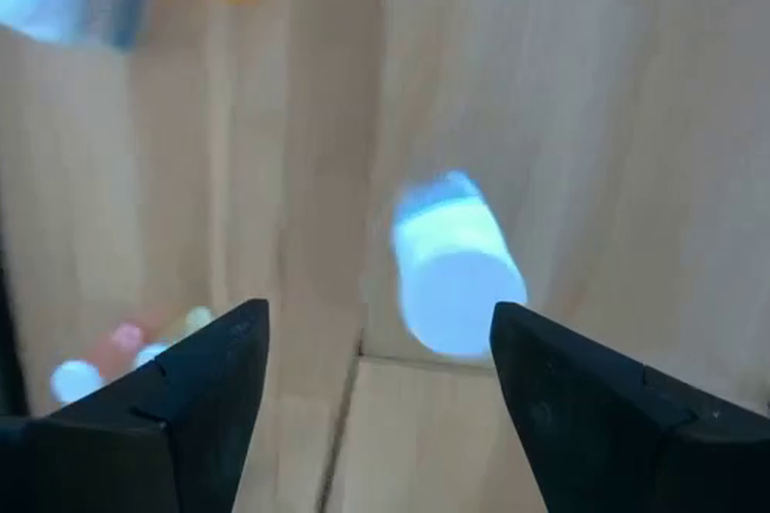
- Sweeping upward from the bottom border of the picture, would the bottle at 67,0 be reached after the white cap at 78,380? Answer in JSON.
- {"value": "yes"}
- If this photo were flipped upside down, would the bottle at 67,0 appear above the white cap at 78,380? Answer in JSON.
- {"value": "no"}
